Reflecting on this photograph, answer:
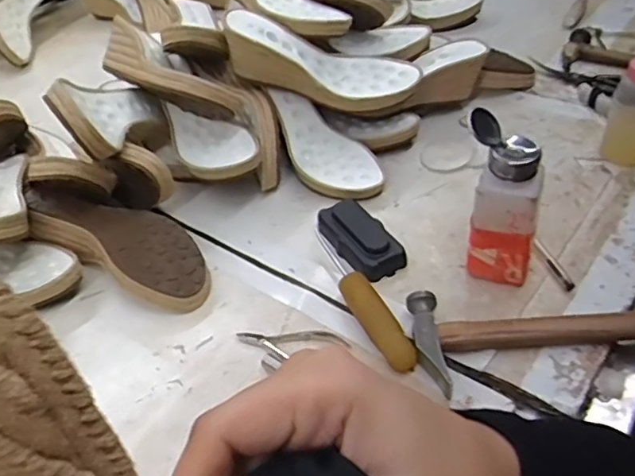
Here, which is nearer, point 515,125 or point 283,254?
point 283,254

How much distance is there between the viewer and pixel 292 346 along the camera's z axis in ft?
1.655

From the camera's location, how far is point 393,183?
0.668 metres

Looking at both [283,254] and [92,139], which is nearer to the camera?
[92,139]

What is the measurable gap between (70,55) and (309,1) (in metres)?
0.561

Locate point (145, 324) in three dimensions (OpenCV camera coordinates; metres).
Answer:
(-0.162, 0.082, 0.548)

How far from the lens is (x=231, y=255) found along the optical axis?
2.017 ft

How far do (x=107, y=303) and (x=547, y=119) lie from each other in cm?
56.6

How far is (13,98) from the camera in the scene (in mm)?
977

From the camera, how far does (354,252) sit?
1.877 ft

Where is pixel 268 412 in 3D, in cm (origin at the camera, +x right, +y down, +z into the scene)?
(-1.5, 5.2, 17.2)

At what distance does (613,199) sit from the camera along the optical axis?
2.007ft

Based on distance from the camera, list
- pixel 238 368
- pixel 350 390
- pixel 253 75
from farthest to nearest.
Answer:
pixel 253 75 > pixel 238 368 > pixel 350 390

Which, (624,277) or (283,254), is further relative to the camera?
(283,254)

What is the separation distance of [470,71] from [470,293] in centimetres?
32.9

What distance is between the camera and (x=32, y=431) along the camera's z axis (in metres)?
0.123

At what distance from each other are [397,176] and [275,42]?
205 mm

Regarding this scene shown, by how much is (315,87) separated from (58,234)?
1.038 ft

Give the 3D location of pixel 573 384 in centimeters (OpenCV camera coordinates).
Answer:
(20.3, 11.6, 45.6)

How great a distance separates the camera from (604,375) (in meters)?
0.467

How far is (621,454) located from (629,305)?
0.699 feet

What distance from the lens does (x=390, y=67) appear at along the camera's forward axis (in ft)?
2.272

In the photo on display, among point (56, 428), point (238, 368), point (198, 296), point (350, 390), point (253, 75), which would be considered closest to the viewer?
point (56, 428)
